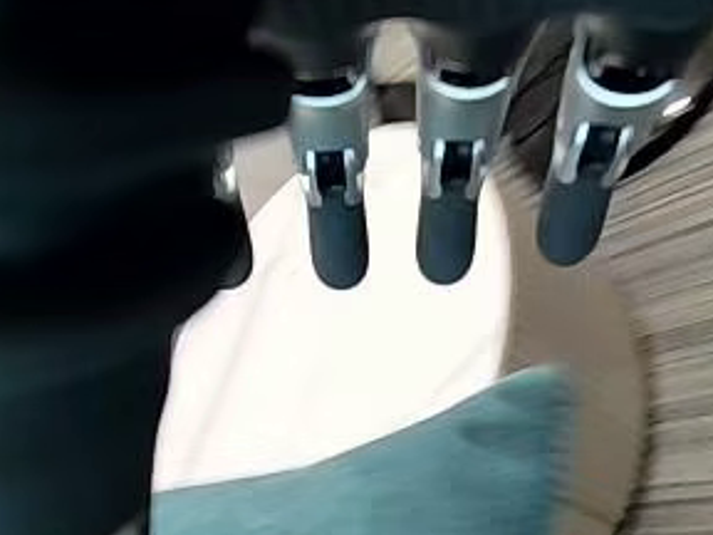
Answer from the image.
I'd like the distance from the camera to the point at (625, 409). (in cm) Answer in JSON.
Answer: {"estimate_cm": 74.9}
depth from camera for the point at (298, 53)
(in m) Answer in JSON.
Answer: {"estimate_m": 0.083}
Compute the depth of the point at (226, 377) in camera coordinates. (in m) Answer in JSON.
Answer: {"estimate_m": 0.839}
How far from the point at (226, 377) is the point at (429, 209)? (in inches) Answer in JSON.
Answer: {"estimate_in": 27.0}
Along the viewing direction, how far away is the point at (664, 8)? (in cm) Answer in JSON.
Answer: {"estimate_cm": 8.8}
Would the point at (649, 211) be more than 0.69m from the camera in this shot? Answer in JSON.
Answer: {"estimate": true}
